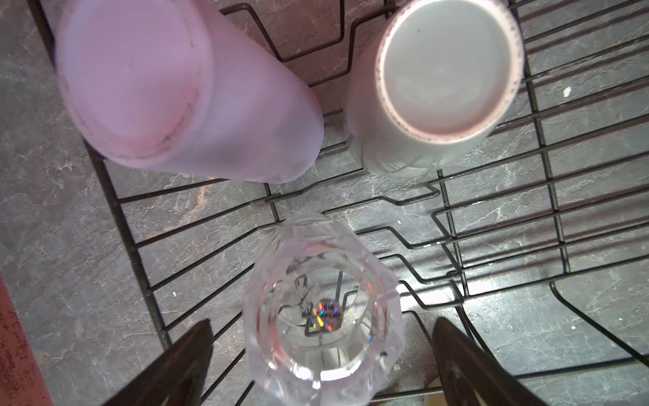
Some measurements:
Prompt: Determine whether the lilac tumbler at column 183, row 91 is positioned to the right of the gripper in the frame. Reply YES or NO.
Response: NO.

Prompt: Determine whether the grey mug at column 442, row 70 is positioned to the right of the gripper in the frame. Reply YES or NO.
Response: YES.

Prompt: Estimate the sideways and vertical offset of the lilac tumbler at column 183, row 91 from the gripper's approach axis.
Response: 43 millimetres left / 84 millimetres up.

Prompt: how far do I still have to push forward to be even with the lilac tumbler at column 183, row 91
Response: 16 millimetres.

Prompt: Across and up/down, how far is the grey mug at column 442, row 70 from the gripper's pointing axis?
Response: 46 millimetres right / 90 millimetres up.

